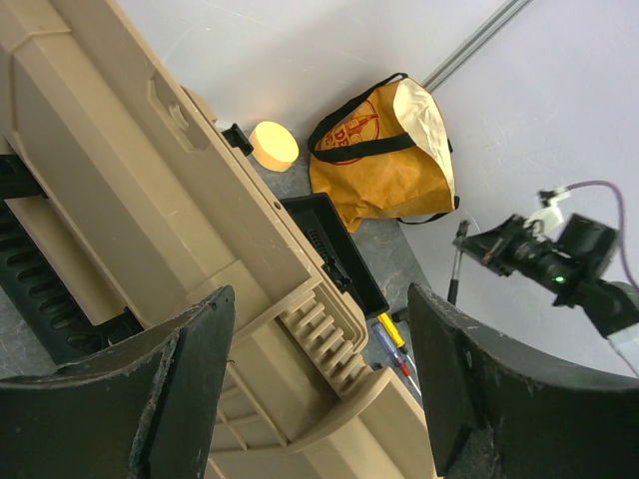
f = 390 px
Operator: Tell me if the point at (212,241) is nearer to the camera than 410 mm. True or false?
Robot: true
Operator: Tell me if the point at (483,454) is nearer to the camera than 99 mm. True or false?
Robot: true
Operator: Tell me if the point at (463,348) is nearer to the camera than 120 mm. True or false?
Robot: true
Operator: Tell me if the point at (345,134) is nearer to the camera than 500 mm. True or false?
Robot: false
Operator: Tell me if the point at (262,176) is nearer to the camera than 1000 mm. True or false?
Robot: true
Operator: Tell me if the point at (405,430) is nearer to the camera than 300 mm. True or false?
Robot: true
